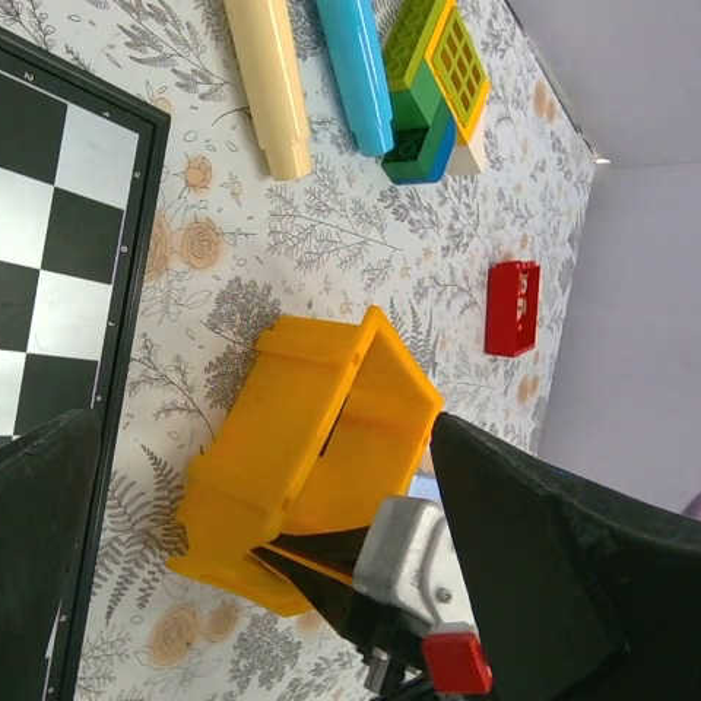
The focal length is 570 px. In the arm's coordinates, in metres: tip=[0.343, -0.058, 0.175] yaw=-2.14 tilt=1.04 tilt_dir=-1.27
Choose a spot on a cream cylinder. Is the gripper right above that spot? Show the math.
Cream cylinder: pixel (260, 28)
Going straight down, the gripper lands at: (24, 364)
Offset right in the image ≈ 0.130 m
Offset up in the image ≈ 0.168 m
Image right, in the arm's axes = (cos(yaw), sin(yaw)) = (cos(-2.14), sin(-2.14)) = (-0.539, -0.842)
Image up, in the arm's axes = (-sin(yaw), cos(yaw)) = (0.842, -0.539)
Move = offset right × image right + offset up × image up = 0.130 × (-0.539, -0.842) + 0.168 × (0.842, -0.539) = (0.071, -0.200) m
Target = tip + move = (0.343, -0.058) + (0.071, -0.200) = (0.414, -0.258) m
Distance to move = √(0.071² + (-0.200)²) = 0.212 m
Lined up (within 0.02 m)? 0.212 ≥ 0.02, so no
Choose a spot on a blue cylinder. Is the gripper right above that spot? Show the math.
Blue cylinder: pixel (355, 44)
Going straight down, the gripper lands at: (24, 364)
Offset right in the image ≈ 0.214 m
Offset up in the image ≈ 0.182 m
Image right, in the arm's axes = (cos(yaw), sin(yaw)) = (cos(-2.14), sin(-2.14)) = (-0.539, -0.842)
Image up, in the arm's axes = (-sin(yaw), cos(yaw)) = (0.842, -0.539)
Move = offset right × image right + offset up × image up = 0.214 × (-0.539, -0.842) + 0.182 × (0.842, -0.539) = (0.038, -0.278) m
Target = tip + move = (0.343, -0.058) + (0.038, -0.278) = (0.381, -0.336) m
Distance to move = √(0.038² + (-0.278)²) = 0.281 m
Lined up (within 0.02 m)? 0.281 ≥ 0.02, so no
